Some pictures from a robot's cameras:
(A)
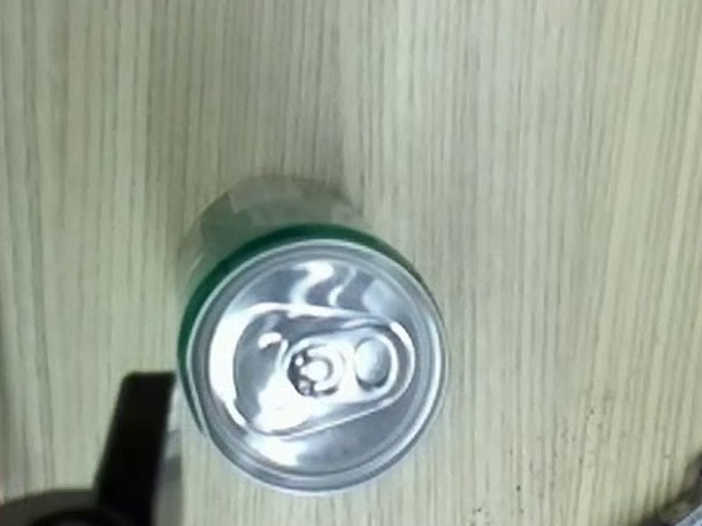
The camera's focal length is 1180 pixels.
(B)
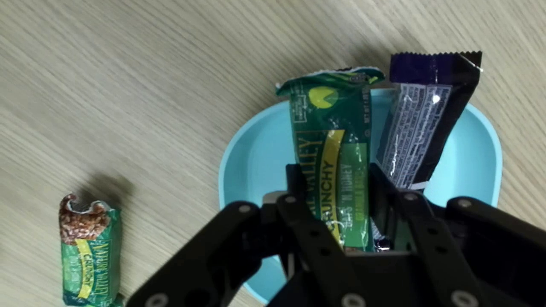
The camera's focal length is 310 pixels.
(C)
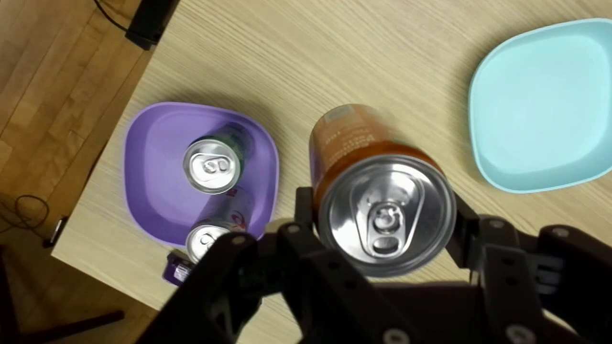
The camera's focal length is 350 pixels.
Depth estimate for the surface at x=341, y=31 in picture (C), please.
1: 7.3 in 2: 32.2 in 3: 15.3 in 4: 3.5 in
3: 15.3 in
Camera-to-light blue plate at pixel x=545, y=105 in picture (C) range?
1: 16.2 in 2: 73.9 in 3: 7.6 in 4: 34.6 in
1: 16.2 in
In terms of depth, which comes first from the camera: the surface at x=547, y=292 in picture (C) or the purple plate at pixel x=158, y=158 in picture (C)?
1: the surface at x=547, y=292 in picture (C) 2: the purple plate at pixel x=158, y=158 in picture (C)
1: the surface at x=547, y=292 in picture (C)
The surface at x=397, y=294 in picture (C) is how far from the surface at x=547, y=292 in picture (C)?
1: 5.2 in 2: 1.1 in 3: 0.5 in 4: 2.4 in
4: 2.4 in
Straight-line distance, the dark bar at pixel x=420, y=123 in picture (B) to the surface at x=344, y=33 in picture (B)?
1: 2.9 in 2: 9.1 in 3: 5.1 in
1: 2.9 in
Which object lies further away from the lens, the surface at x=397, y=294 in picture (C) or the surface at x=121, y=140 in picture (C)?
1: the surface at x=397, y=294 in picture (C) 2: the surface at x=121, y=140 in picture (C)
2: the surface at x=121, y=140 in picture (C)
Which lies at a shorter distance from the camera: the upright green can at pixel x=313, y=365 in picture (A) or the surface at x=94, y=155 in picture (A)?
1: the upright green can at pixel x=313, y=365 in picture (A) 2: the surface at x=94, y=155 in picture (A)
1: the upright green can at pixel x=313, y=365 in picture (A)
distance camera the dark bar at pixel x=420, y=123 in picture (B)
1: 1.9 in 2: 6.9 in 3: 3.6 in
2: 6.9 in
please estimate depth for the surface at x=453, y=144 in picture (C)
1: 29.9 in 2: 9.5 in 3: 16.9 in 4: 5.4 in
3: 16.9 in
